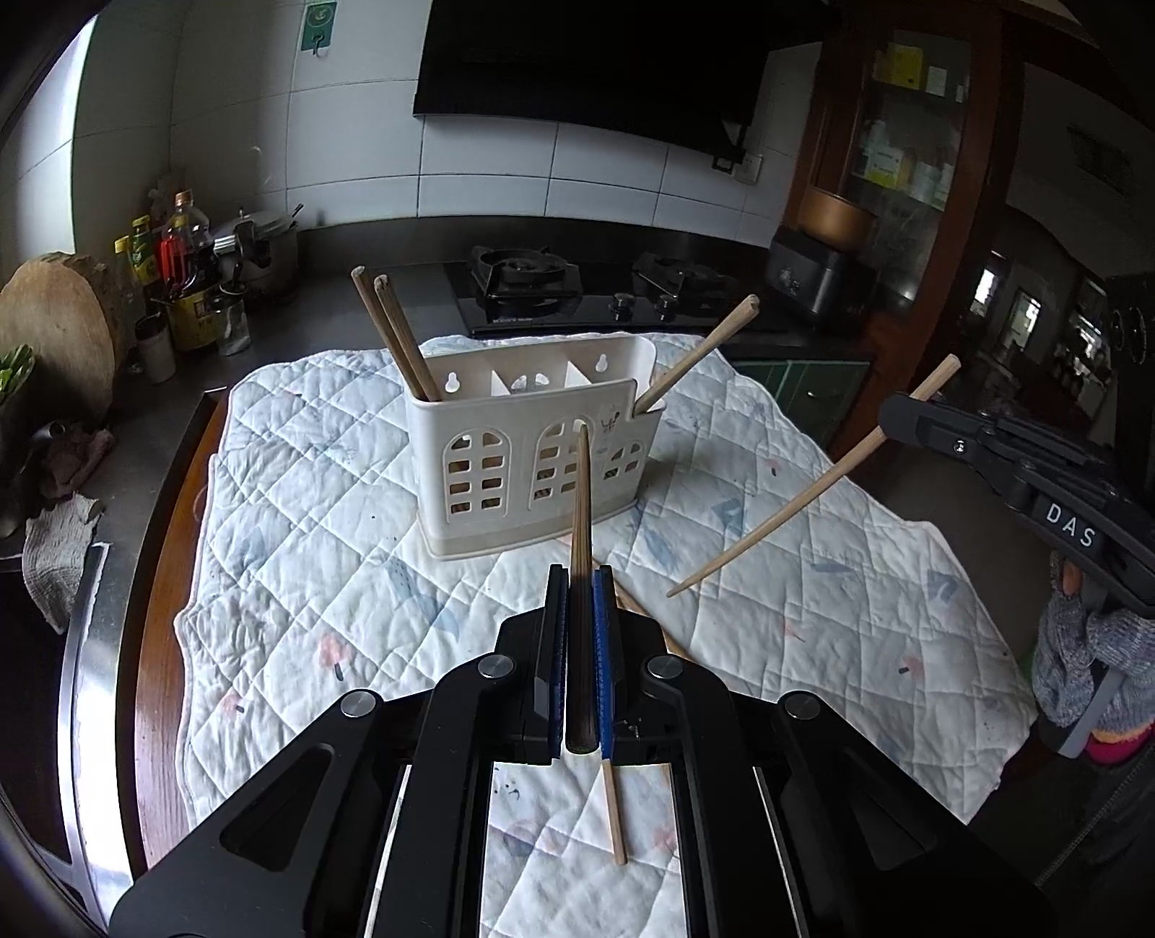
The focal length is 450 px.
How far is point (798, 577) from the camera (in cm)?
36.5
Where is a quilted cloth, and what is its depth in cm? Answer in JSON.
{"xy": [323, 594], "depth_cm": 28.1}
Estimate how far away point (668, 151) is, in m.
0.991
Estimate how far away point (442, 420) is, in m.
0.245
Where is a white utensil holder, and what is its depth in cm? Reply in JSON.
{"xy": [495, 447], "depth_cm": 27.6}
